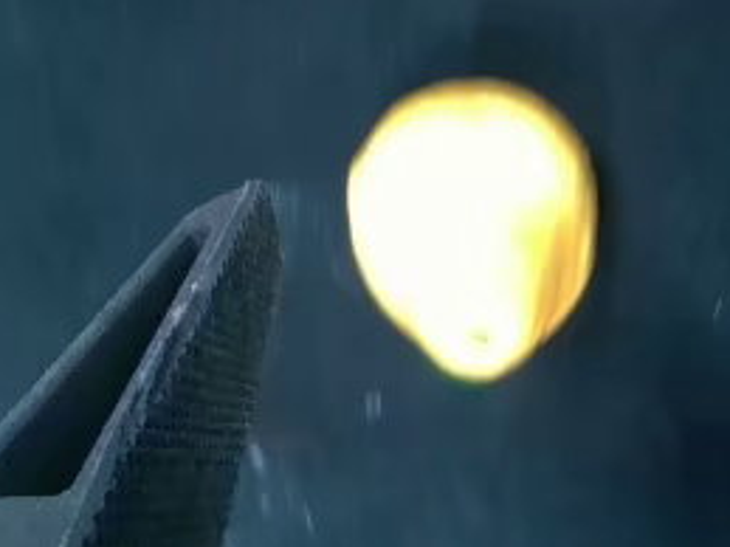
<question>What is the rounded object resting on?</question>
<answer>a dark surface</answer>
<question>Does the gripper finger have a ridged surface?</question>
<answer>Yes, its inner face is ridged.</answer>
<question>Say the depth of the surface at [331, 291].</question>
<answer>about 295 mm</answer>
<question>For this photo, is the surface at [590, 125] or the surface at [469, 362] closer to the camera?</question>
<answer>the surface at [469, 362]</answer>
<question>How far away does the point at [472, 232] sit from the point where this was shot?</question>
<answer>about 209 mm</answer>
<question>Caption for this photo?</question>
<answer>Gripper finger beside a glowing yellow object</answer>
